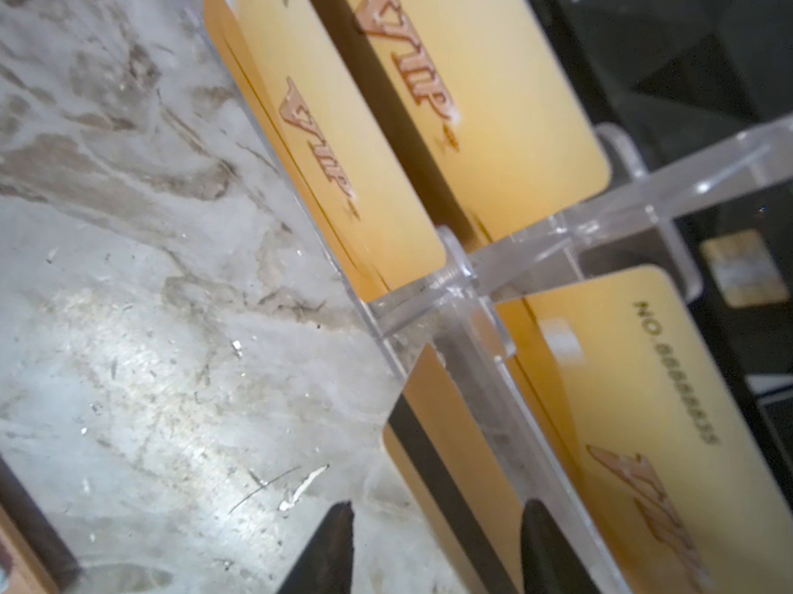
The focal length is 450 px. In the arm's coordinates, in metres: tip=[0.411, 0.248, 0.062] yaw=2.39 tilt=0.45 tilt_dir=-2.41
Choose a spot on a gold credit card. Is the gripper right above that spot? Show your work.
Gold credit card: at (285, 64)
Going straight down, the gripper lands at: (435, 449)
Offset right in the image ≈ -0.034 m
Offset up in the image ≈ 0.092 m
Image right, in the arm's axes = (cos(yaw), sin(yaw)) = (cos(2.39), sin(2.39)) = (-0.731, 0.683)
Image up, in the arm's axes = (-sin(yaw), cos(yaw)) = (-0.683, -0.731)
Move = offset right × image right + offset up × image up = -0.034 × (-0.731, 0.683) + 0.092 × (-0.683, -0.731) = (-0.038, -0.090) m
New position = tip + move = (0.411, 0.248) + (-0.038, -0.090) = (0.373, 0.158) m
Length of the move = √((-0.038)² + (-0.090)²) = 0.098 m
Lined up (within 0.02 m)? 0.098 ≥ 0.02, so no
